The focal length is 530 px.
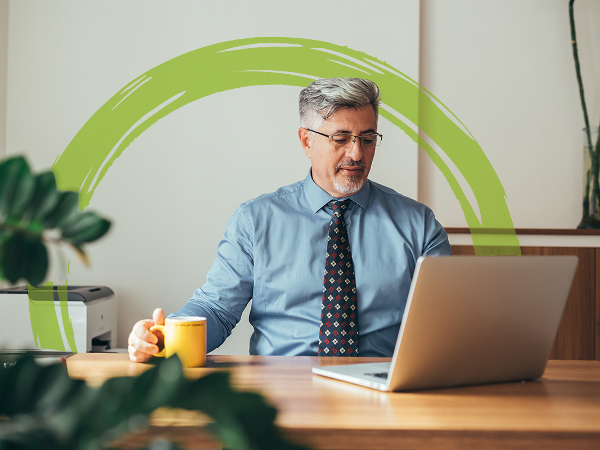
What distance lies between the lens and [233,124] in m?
2.91

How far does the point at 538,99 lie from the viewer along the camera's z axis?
2980mm

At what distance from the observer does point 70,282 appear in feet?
9.36

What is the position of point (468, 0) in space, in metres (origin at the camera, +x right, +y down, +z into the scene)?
(0.94, -1.26, 2.96)

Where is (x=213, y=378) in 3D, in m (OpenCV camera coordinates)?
(-0.04, 0.08, 0.26)

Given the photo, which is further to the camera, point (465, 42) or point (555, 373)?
point (465, 42)

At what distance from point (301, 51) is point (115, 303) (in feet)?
5.59

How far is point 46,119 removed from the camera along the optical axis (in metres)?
2.90

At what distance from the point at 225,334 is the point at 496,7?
239 cm

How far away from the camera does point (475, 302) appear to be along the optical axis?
3.06 ft

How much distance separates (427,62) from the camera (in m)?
2.97

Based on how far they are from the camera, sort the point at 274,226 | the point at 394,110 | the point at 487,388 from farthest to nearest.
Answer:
the point at 394,110
the point at 274,226
the point at 487,388

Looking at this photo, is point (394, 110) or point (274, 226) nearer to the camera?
point (274, 226)

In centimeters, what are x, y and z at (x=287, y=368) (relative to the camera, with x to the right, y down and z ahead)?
(-3, 32, 117)

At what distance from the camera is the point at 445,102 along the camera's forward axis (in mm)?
2959

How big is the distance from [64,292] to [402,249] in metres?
1.66

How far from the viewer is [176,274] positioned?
2906 millimetres

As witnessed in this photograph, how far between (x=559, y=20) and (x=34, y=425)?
338 cm

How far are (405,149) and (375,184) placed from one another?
91 centimetres

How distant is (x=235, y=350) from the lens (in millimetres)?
2922

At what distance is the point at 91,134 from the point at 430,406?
256 centimetres

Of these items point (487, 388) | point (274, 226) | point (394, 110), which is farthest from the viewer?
point (394, 110)

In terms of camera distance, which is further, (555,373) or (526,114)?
(526,114)
